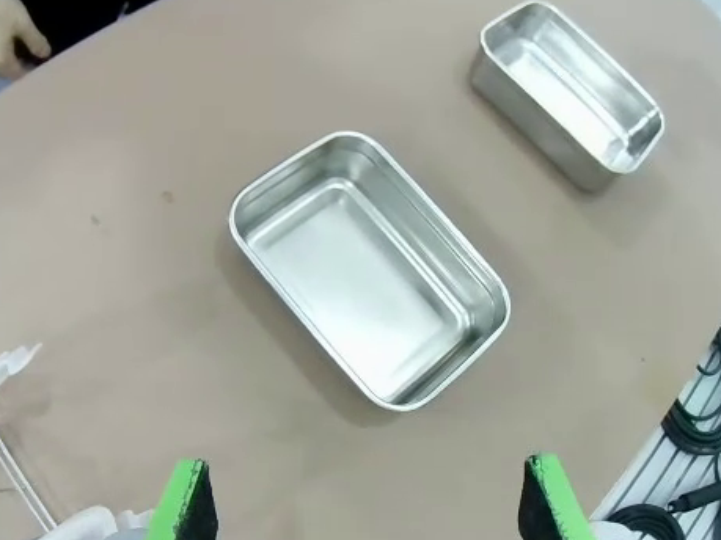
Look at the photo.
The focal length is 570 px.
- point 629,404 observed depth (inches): 17.2
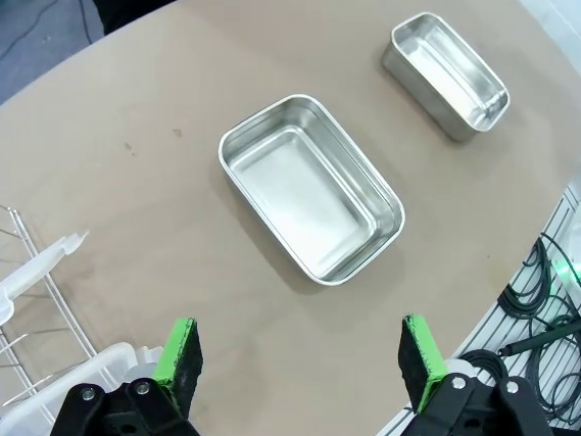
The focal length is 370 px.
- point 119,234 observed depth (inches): 14.1
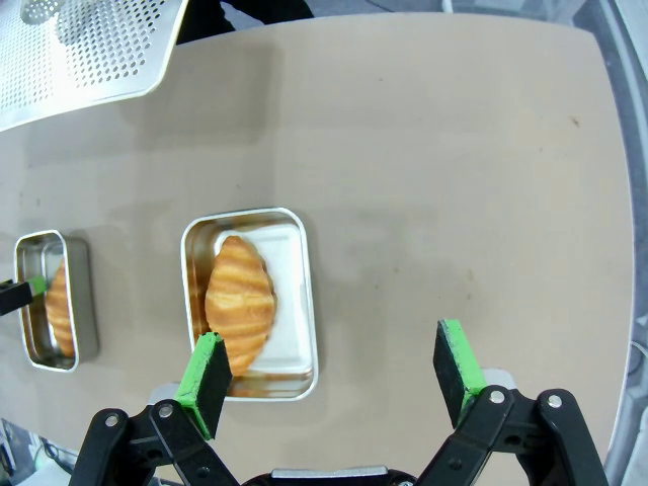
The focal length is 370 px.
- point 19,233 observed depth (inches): 17.8
